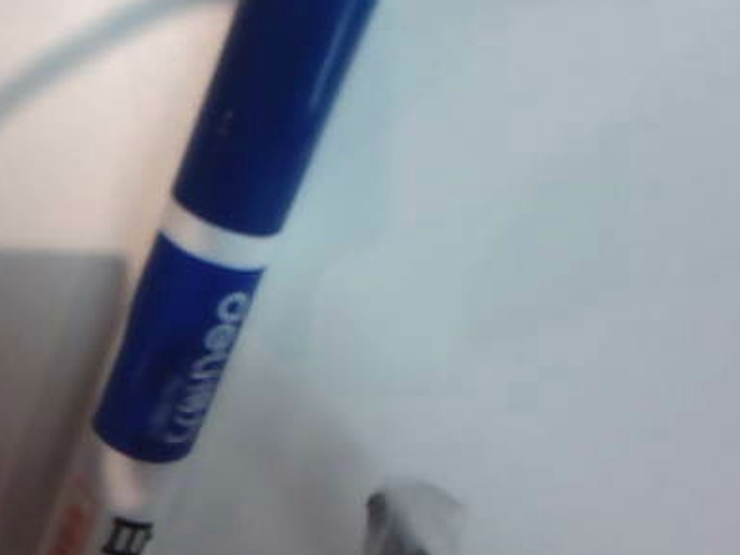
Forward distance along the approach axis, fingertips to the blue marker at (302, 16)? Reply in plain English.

About 2.8 cm along the axis.

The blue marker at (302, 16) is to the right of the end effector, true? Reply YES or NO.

YES

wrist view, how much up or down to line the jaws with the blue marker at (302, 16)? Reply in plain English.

4.6 cm up relative to the gripper axis.

